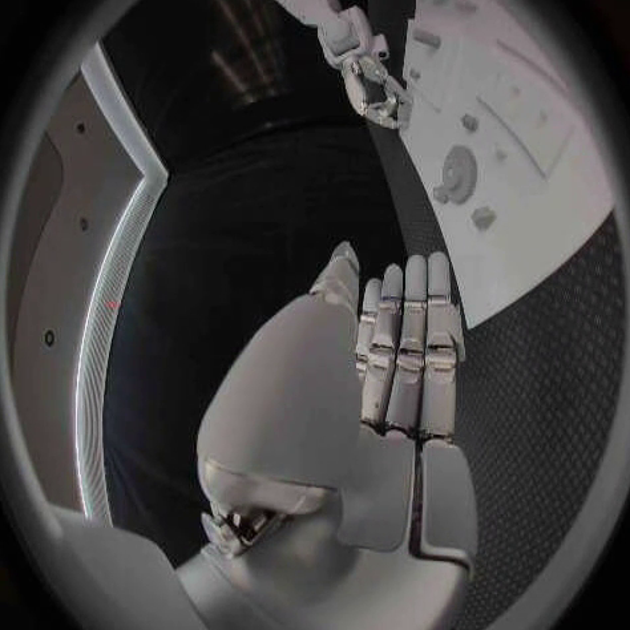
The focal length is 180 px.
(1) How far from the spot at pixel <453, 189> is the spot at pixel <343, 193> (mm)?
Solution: 824
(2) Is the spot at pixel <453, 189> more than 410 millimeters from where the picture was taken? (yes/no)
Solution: No.
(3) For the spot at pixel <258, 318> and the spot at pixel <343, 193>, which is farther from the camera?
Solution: spot at pixel <343, 193>
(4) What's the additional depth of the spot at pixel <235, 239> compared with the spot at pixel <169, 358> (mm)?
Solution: 171
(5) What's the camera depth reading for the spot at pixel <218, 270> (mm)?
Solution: 842
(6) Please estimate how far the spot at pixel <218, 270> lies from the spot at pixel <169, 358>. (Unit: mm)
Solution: 438
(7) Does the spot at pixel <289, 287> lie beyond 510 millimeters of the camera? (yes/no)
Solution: Yes.
